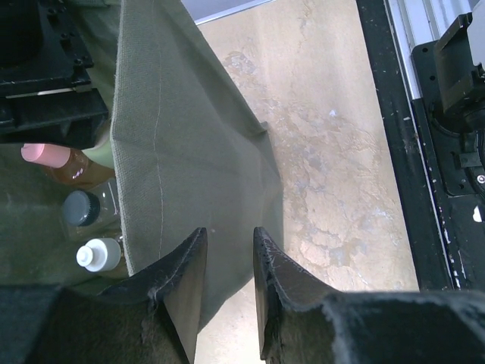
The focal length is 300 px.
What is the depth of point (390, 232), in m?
0.368
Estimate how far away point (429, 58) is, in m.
0.376
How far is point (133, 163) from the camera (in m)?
0.145
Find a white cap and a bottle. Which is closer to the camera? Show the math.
White cap: pixel (100, 255), depth ≈ 26.7 cm
Bottle: pixel (68, 166), depth ≈ 31.3 cm
Comparison: 26.7 < 31.3
Closer to the camera: white cap
